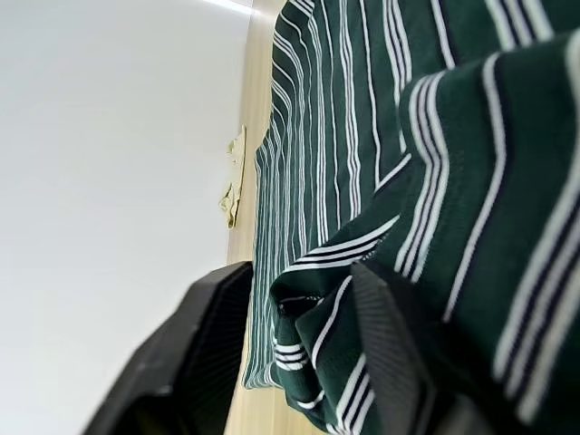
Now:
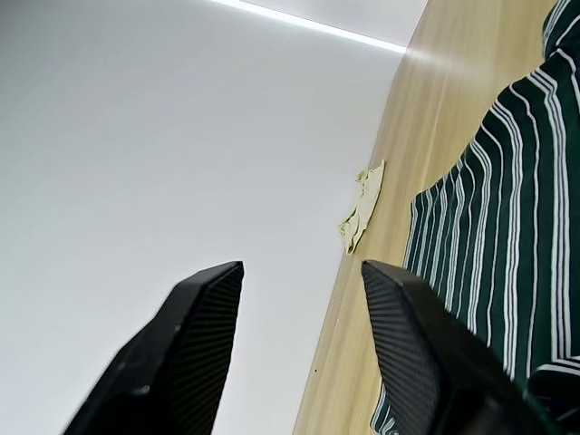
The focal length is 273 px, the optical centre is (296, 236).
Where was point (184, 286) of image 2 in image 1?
on the gripper
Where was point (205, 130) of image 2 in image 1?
[23, 112]
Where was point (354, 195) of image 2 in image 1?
[228, 168]
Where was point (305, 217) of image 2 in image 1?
[179, 198]
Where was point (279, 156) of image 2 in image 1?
[132, 134]
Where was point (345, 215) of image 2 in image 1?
[224, 190]
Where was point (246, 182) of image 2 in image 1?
[95, 169]
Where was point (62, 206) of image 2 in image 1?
out of view
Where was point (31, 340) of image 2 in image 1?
out of view
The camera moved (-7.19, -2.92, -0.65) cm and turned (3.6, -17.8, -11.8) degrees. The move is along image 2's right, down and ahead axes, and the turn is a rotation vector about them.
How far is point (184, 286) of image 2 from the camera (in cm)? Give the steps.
In image 1: it moves with the camera, so can't triangulate
Estimated depth ≈ 7.4 cm
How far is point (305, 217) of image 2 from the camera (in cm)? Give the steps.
In image 1: (179, 198)
Lens distortion: small
Without the rotation = (179, 198) rotated by (-3.6, 17.8, 11.8) degrees = (278, 205)
Disparity in x = 278 - 305 = -27 px
Pixels from centre = 278 - 296 = -18 px
Depth = (focal length × move right - pixels from centre × move ahead) / disparity = (273 × (-7.19) - (-18) × (-0.65)) / (-27) = (-1962.87 - 11.7) / (-27) = -1974.57 / (-27) = 73.1 cm
